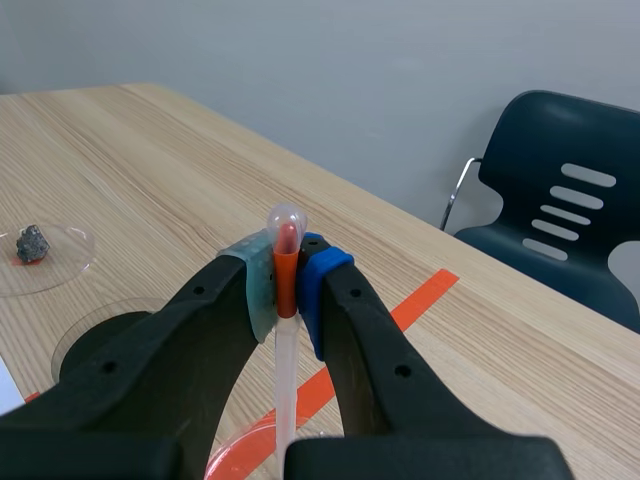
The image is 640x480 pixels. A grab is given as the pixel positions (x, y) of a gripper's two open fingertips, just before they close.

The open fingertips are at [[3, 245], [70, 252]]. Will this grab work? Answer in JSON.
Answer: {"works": true}

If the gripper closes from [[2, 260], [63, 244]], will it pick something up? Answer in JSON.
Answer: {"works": true}

